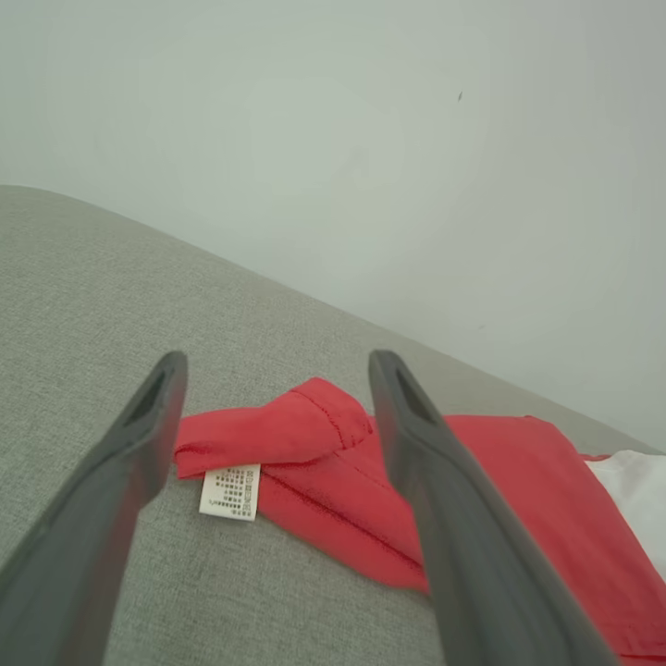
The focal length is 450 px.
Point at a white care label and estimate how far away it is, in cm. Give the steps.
Location: (228, 484)
Opposite edges: (203, 488), (257, 493)
Size in the image = √((257 - 203)² + (493 - 488)²) = 54 px
Real size ≈ 2.6 cm
Distance from the camera = focal length × real size / size in the image = 450 × 2.6 / 54 = 21.7 cm
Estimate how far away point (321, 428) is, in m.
0.229
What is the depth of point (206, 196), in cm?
61.2
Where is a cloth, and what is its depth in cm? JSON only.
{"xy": [306, 436], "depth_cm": 22.3}
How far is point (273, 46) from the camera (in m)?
0.522
